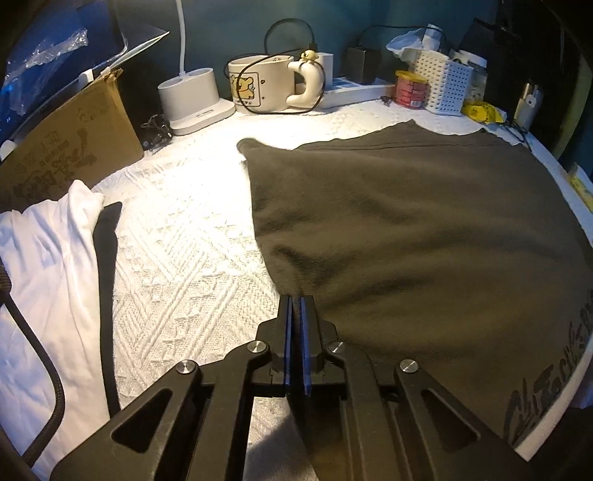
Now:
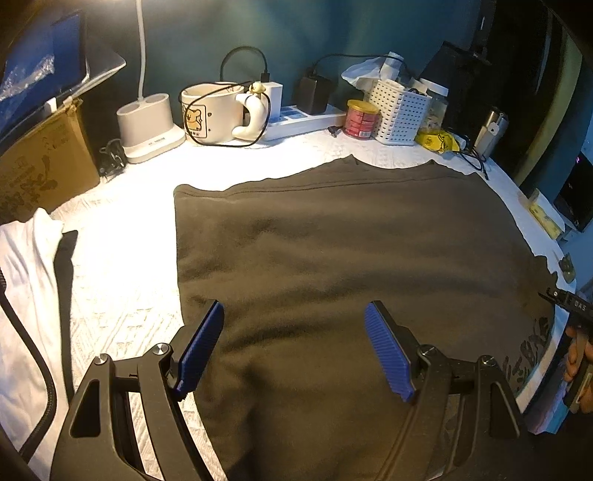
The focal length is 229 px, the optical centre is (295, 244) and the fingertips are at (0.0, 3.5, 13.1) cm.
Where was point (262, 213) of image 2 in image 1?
[346, 164]
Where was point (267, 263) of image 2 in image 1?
[361, 214]
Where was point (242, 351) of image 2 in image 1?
[344, 310]
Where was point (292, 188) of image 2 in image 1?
[364, 147]
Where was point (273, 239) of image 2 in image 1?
[362, 190]
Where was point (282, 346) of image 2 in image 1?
[387, 302]
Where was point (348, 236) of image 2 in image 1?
[431, 192]
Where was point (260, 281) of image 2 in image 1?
[356, 231]
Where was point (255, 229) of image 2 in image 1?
[342, 179]
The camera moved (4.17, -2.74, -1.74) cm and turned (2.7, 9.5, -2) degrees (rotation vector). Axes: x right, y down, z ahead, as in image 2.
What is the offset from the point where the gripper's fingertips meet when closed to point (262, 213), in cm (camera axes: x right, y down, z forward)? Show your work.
In image 1: (346, 164)
Lens distortion: too large to triangulate
Estimated depth ≈ 19.5 cm
Right of the camera = (x − centre x) × depth ÷ focal length = (262 − 295) × 19.5 ÷ 229 = -2.8 cm
Down from the camera = (y − centre y) × depth ÷ focal length = (213 − 244) × 19.5 ÷ 229 = -2.6 cm
Offset = (right, down, depth) − fingertips = (-2.8, -2.6, 19.5) − (0.0, 3.5, 13.1) = (-2.8, -6.1, 6.4) cm
Between the fingers? no
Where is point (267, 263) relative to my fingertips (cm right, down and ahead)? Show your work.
In image 1: (361, 214)
Lens distortion: small
Without the rotation = (361, 214) rotated by (-2.7, -9.5, 2) degrees = (322, 227)
Parallax in x = 322 − 267 = 55 px
Pixels from centre = 322 − 295 = 27 px
Depth = (focal length × move right − pixels from centre × move ahead) ÷ parallax = (229 × 4.17 − 27 × (-1.74)) ÷ 55 = (954.93 − (-46.98)) ÷ 55 = 1001.91 ÷ 55 = 18.2 cm
Right of the camera = (x − centre x) × depth ÷ focal length = (267 − 295) × 18.2 ÷ 229 = -2.2 cm
Down from the camera = (y − centre y) × depth ÷ focal length = (263 − 244) × 18.2 ÷ 229 = 1.5 cm
Offset = (right, down, depth) − fingertips = (-2.2, 1.5, 18.2) − (0.0, 3.5, 13.1) = (-2.2, -2.0, 5.1) cm
Between the fingers? no
